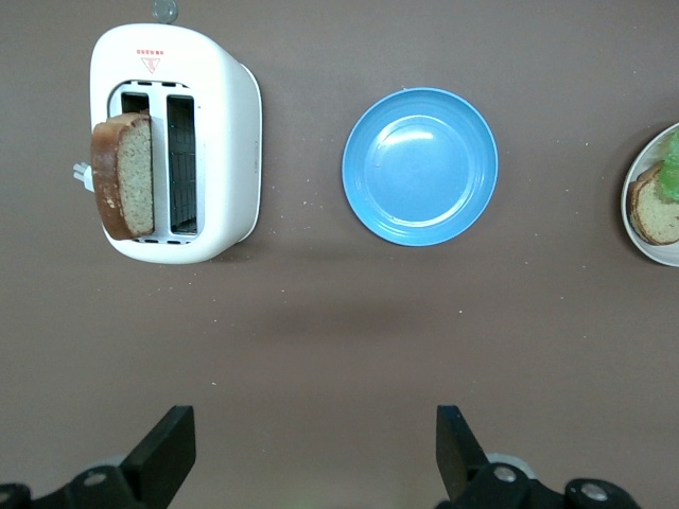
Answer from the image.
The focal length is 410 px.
**Should the camera pan left to bring the toaster to the centre of the shot?**
yes

**Drag the toaster horizontally toward the nearest side edge of the frame. Which of its sides is at the front, right or left?**
left

